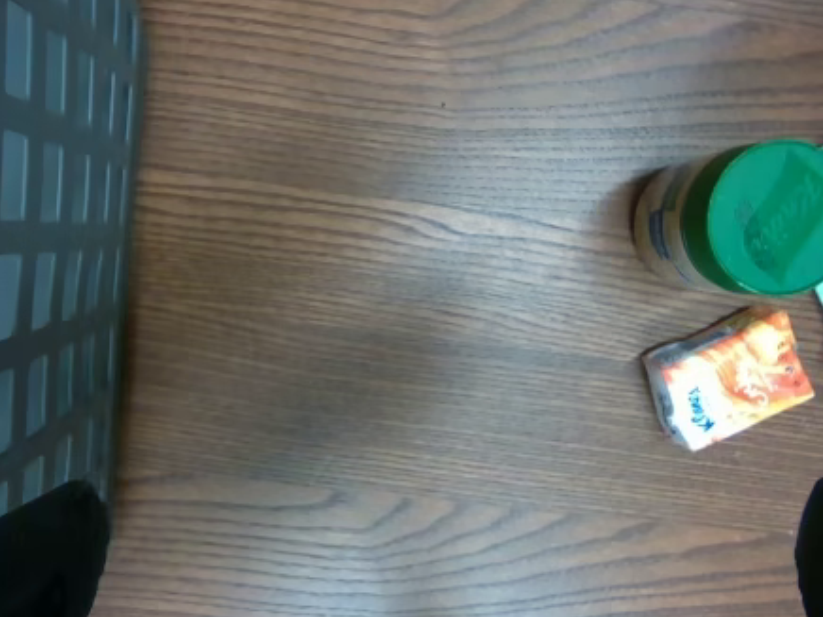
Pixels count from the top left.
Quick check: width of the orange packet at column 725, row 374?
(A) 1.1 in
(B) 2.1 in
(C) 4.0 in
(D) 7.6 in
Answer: B
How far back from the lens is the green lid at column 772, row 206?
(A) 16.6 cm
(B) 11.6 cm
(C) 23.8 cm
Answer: C
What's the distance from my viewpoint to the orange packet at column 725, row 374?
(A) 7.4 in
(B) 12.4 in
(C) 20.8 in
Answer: B
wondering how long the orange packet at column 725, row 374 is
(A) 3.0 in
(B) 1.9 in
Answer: A
